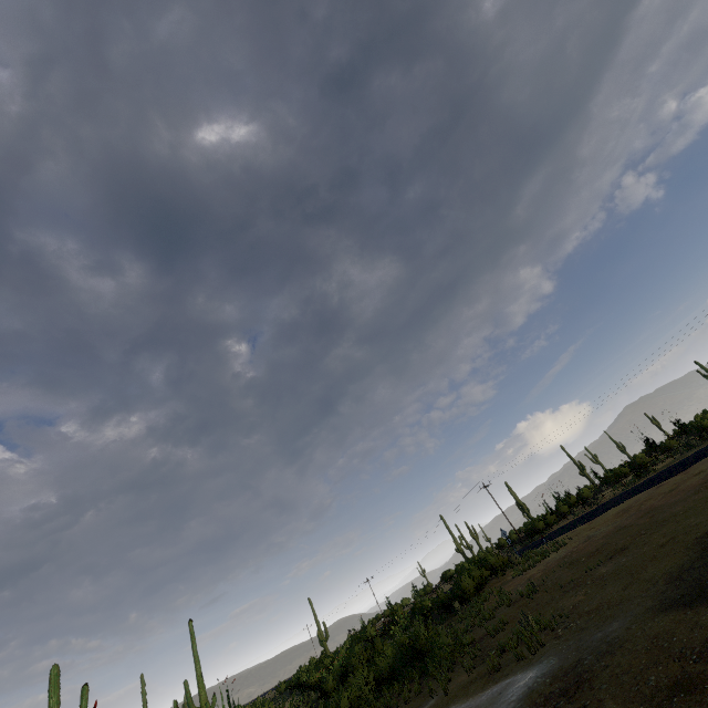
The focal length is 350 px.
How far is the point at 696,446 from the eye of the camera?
29.4 meters

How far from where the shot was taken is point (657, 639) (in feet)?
21.4

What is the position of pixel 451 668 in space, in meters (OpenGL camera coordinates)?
(3.59, -11.54, -12.98)

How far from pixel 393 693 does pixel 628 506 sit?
702 inches

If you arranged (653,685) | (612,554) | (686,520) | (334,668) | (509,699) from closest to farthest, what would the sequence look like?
(653,685), (509,699), (686,520), (612,554), (334,668)

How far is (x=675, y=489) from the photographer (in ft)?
61.2

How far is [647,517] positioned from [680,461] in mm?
14949

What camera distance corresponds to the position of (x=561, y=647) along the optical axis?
897 centimetres

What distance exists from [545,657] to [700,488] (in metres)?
12.3

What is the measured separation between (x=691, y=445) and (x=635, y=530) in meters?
20.5

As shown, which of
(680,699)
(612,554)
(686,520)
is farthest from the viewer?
(612,554)

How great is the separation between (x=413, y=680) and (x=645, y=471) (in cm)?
3016

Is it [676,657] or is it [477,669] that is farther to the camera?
[477,669]

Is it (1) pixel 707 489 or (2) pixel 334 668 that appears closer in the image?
(1) pixel 707 489

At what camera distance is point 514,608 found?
16.2 meters

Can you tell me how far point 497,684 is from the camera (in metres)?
9.54

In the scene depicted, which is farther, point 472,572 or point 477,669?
point 472,572

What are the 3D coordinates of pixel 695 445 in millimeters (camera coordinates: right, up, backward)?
(28274, -7561, -29328)

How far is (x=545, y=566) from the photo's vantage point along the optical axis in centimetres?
2069

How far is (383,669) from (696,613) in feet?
50.7

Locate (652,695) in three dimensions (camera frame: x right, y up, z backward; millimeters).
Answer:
(4497, -5148, -5340)

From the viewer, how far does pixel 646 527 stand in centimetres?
1532

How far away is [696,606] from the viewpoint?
267 inches
